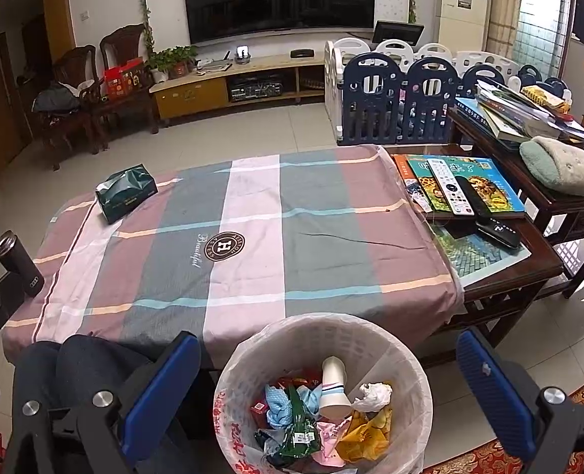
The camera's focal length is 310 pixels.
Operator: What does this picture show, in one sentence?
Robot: It shows a gripper's view of a home living room, looking over a waste bin and a cloth-covered table towards a television.
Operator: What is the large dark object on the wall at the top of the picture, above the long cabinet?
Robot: It is a television.
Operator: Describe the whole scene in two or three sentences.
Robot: A living room with a tiled floor has a table covered by a striped cloth in the middle, with a lined bin of rubbish in front of it and gripper jaws on either side. A long wooden cabinet with a television above it stands along the back wall, near a blue and white plastic fence. Dark wooden tables on the right hold books, remote controls and other clutter.
Operator: Looking at this photo, what's the depth of the side table @ [543, 257], in centimeters?
Robot: approx. 48.6 cm
